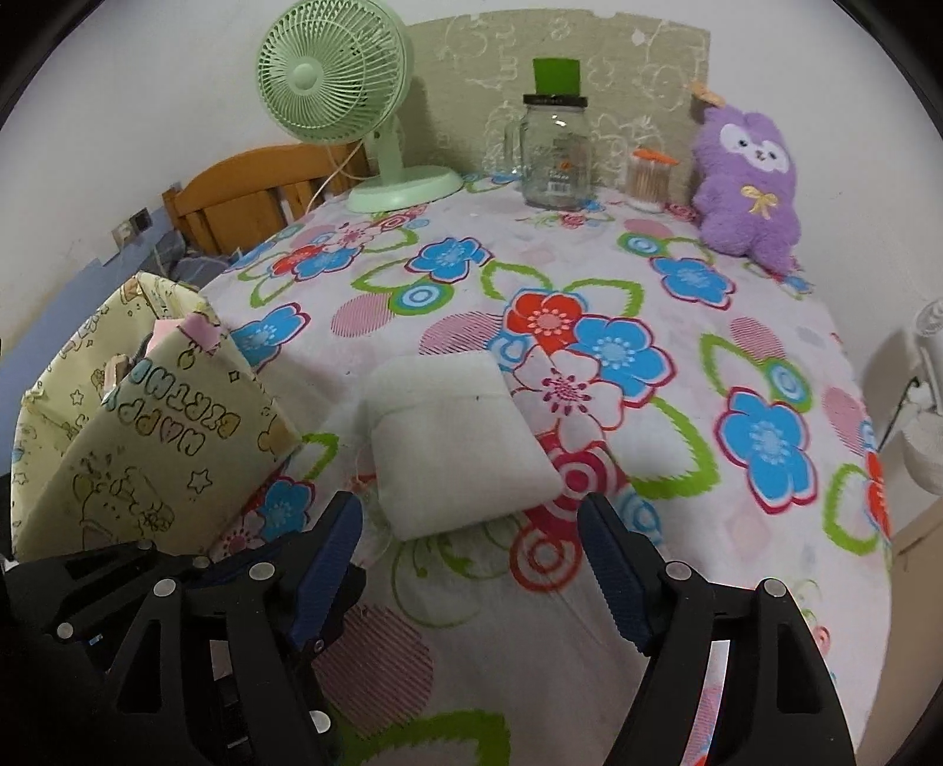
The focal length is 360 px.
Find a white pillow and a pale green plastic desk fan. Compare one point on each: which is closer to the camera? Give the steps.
White pillow: at (454, 436), depth ≈ 14.9 cm
Pale green plastic desk fan: at (348, 101), depth ≈ 27.5 cm
Compare the depths: 14.9 < 27.5
Answer: white pillow
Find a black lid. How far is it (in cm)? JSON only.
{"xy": [542, 100], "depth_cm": 27.3}
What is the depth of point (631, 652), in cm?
10.6
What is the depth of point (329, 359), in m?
0.23
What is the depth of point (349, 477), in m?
0.17
